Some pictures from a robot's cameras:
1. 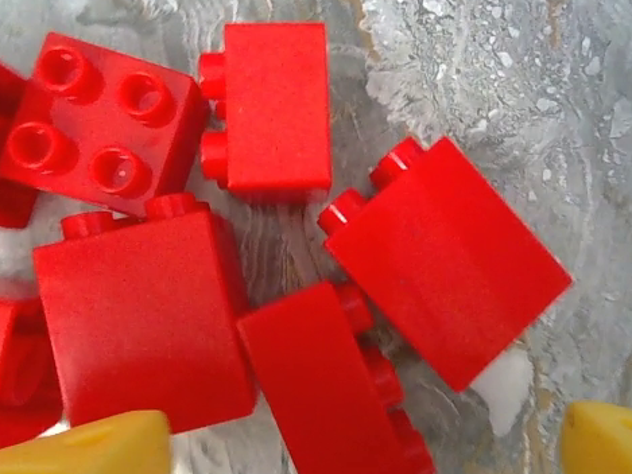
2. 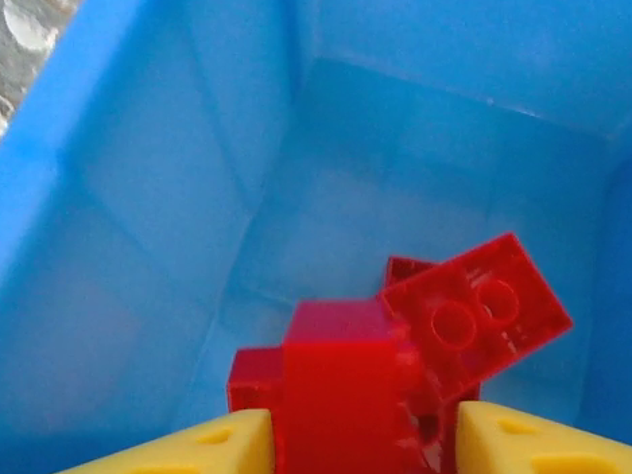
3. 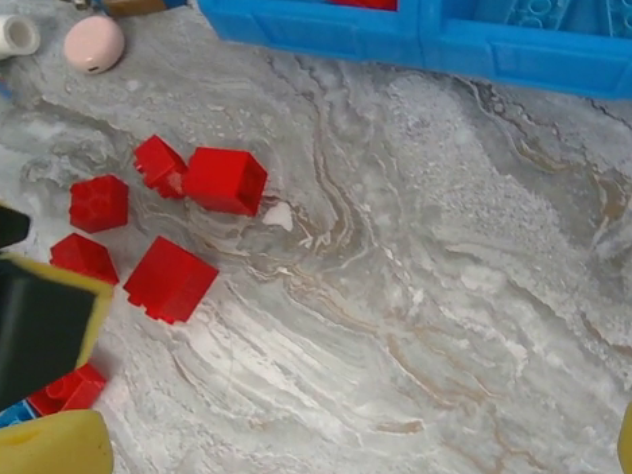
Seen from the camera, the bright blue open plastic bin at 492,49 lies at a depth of 28 centimeters.
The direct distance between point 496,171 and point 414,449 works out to 16 centimeters.
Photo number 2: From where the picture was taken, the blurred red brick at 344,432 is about 8 centimeters away.
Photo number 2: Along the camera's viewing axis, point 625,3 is 14 centimeters out.
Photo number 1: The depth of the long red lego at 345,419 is 10 centimeters.
